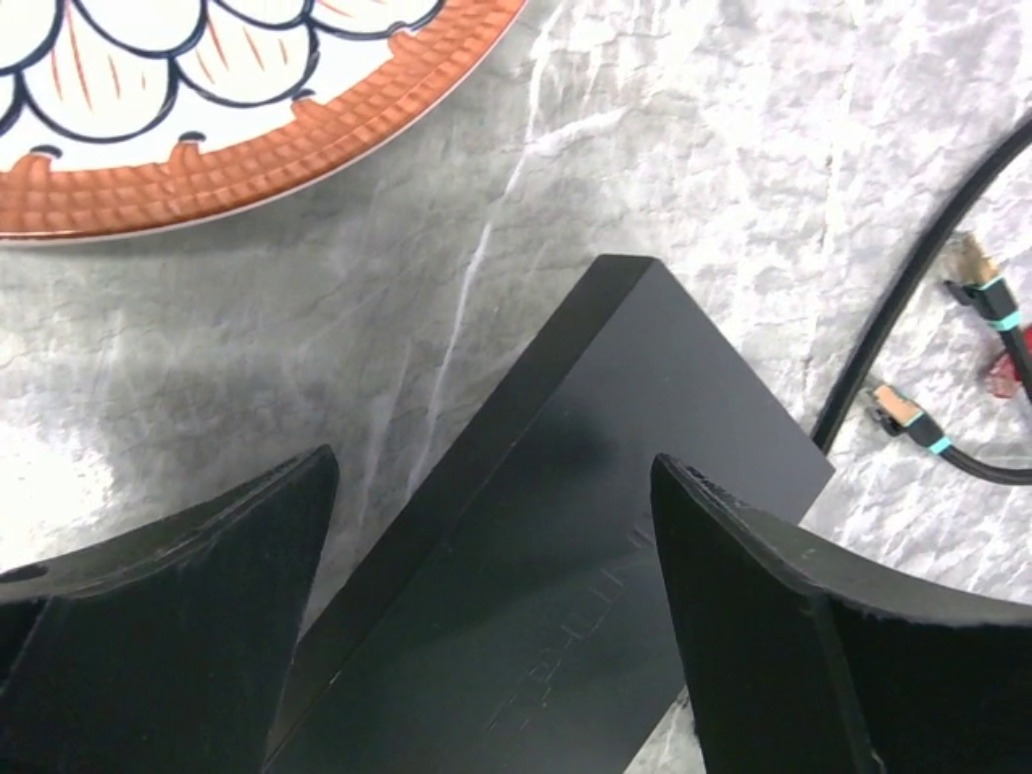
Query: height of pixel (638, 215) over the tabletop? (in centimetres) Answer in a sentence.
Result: Its height is 0.0 cm.
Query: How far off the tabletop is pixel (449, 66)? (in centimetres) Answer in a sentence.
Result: It's 3.8 cm up.
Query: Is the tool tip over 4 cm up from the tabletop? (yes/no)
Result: No
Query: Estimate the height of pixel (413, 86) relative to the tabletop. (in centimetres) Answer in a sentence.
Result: Its height is 3.7 cm.
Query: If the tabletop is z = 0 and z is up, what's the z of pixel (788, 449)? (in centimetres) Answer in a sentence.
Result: Its height is 2.5 cm.
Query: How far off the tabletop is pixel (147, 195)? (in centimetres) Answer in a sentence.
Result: It's 3.6 cm up.
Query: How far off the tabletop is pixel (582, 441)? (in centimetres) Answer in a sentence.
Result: Its height is 2.5 cm.
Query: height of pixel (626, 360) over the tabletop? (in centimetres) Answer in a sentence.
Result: Its height is 2.5 cm.
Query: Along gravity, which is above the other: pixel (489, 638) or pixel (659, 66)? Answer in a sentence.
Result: It's pixel (489, 638).
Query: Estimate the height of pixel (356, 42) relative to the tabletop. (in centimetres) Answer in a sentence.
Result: It's 2.5 cm up.
